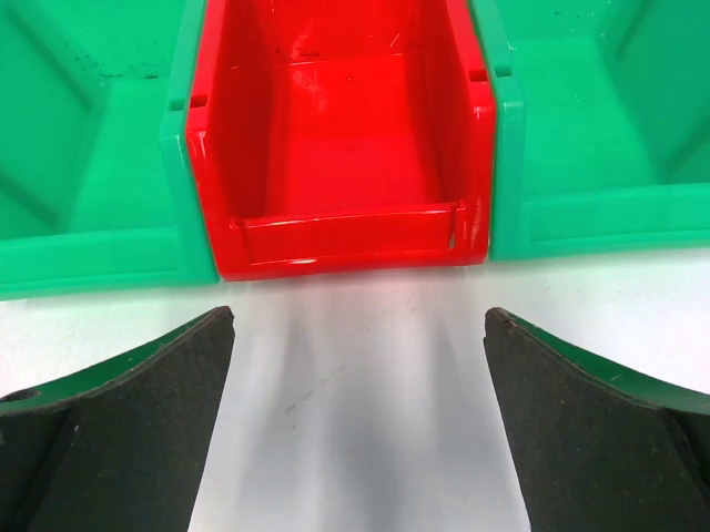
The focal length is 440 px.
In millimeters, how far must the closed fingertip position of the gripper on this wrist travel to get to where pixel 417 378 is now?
66

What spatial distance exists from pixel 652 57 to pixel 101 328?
32.6 centimetres

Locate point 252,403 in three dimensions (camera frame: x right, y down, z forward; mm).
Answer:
(-49, 62, 199)

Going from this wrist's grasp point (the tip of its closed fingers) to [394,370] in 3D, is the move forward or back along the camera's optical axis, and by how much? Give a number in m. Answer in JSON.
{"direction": "forward", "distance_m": 0.052}

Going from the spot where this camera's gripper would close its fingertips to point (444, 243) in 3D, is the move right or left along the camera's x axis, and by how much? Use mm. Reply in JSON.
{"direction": "right", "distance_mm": 39}

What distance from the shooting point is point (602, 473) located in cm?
7.7

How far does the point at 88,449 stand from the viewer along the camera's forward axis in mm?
71

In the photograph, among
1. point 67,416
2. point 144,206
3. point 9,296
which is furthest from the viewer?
point 144,206

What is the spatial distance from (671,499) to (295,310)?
6.86 inches

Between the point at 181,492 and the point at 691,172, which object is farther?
the point at 691,172

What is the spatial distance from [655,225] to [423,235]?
0.337 ft

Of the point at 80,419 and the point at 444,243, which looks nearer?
the point at 80,419

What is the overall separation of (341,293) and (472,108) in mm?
106

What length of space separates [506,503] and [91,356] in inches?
8.07

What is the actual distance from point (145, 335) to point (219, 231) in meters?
0.076

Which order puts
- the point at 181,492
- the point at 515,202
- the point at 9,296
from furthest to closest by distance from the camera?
1. the point at 9,296
2. the point at 515,202
3. the point at 181,492

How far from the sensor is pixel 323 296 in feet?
0.724

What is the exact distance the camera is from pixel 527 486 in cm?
11.2

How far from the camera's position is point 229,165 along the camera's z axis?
0.636 feet

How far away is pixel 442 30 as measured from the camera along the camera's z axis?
20.8 cm

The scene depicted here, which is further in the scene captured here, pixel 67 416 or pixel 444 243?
pixel 444 243

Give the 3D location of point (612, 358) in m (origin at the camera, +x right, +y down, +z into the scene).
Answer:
(0.116, 0.041, 0.197)

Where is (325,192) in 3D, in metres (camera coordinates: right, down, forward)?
(-0.019, -0.043, 0.245)

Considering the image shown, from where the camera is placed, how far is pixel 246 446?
0.626 feet

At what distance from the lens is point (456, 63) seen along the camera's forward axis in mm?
186

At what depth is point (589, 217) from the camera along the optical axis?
0.188 m

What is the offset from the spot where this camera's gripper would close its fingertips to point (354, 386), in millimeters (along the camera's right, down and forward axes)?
(-1, 37, 50)
